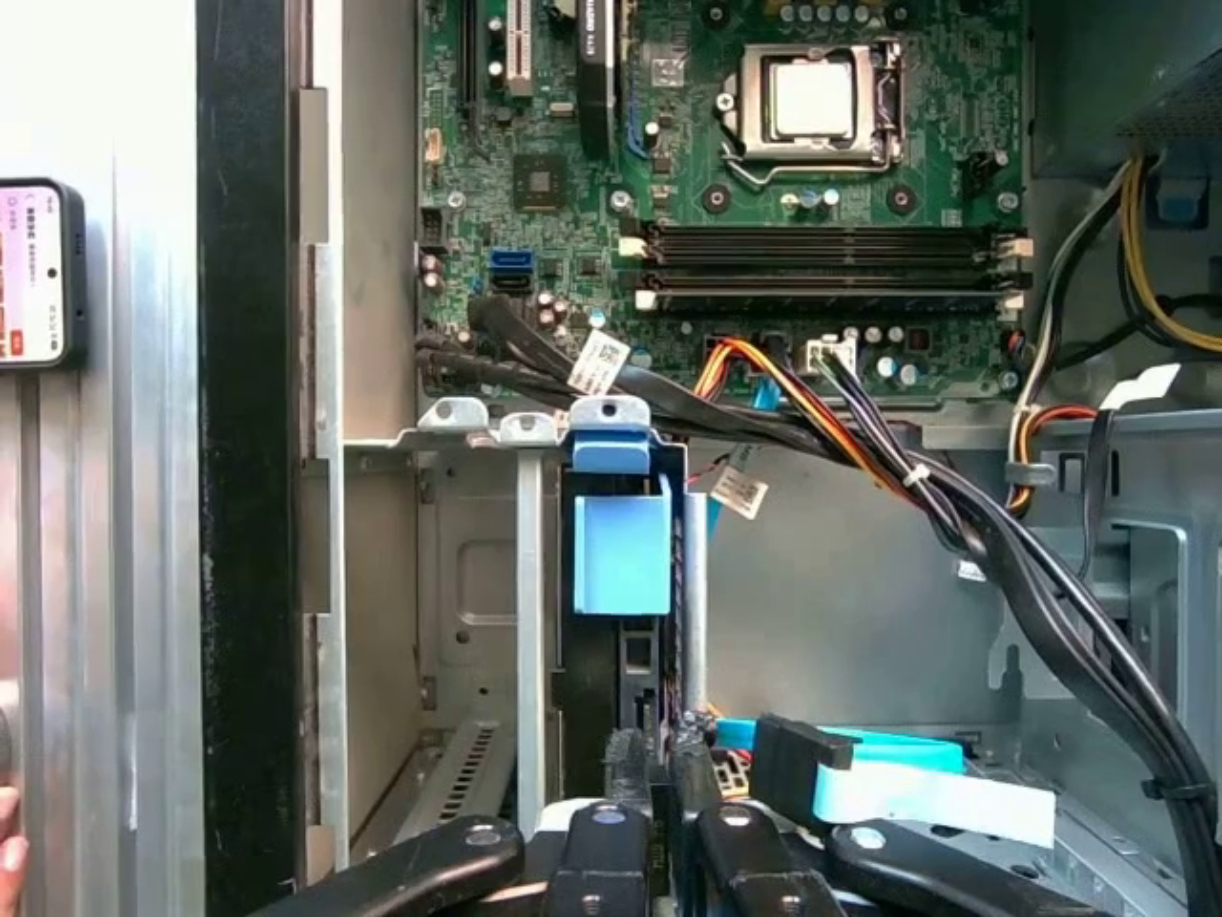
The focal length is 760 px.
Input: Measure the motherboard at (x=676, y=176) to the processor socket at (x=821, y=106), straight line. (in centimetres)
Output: Close to 6.3 centimetres.
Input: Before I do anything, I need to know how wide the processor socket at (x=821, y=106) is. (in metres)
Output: Best guess: 0.048 metres.
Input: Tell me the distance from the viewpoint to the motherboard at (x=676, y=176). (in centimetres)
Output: Looks like 30.1 centimetres.
